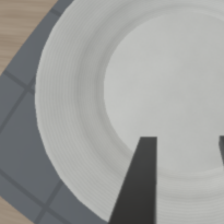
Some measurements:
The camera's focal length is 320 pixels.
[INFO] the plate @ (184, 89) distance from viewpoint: 19.2 cm
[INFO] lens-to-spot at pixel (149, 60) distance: 20.0 cm
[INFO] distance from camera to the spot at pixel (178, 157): 18.3 cm
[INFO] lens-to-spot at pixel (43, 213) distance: 19.1 cm
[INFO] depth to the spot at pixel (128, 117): 19.3 cm
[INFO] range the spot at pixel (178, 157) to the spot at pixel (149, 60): 6.5 cm
